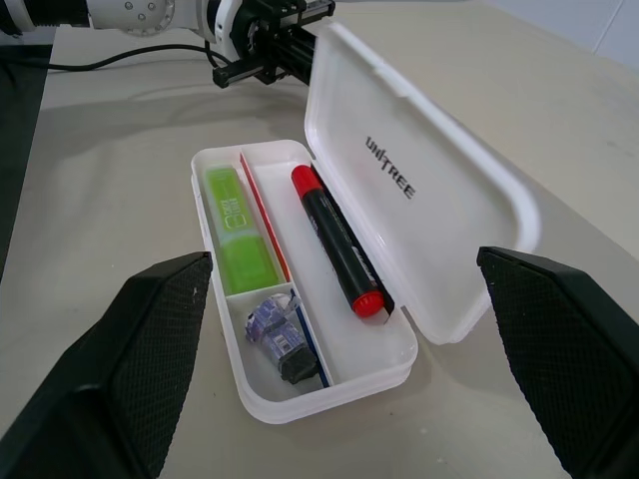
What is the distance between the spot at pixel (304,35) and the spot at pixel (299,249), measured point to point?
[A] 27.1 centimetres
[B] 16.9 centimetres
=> B
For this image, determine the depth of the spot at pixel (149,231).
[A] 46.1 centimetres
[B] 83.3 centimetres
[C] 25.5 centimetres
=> C
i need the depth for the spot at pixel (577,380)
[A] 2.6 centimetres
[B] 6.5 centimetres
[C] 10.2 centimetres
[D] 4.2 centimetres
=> B
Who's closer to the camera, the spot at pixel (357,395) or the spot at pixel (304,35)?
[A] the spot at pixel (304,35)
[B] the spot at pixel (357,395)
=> B
